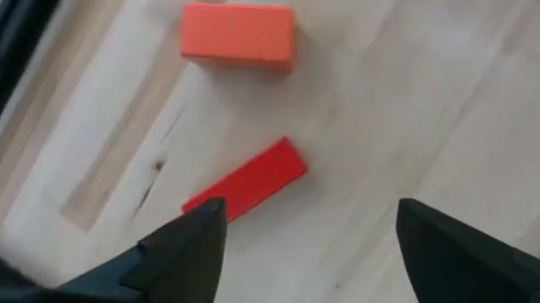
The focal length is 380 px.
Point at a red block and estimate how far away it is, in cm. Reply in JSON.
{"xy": [275, 167], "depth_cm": 21.7}
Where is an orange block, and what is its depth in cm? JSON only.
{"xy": [233, 35], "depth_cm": 20.2}
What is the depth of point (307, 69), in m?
0.227
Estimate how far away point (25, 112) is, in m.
0.250
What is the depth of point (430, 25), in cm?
21.7
